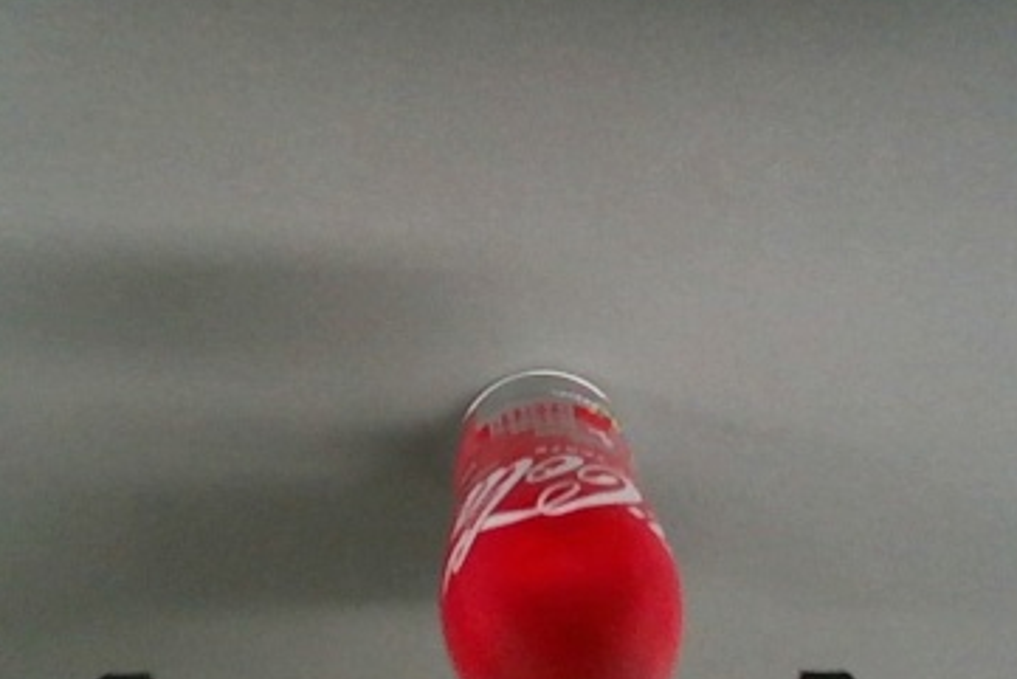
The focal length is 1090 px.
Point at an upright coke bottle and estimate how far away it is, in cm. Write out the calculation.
Location: (564, 640)
Edges: (446, 649), (677, 649)
Size in the image = 677 - 446 = 231 px
True size ≈ 4.2 cm
Distance = focal length · true size / size in the image = 1090 · 4.2 / 231 = 19.8 cm
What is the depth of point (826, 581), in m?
0.330
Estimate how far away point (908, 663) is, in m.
0.337
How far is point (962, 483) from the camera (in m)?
0.327
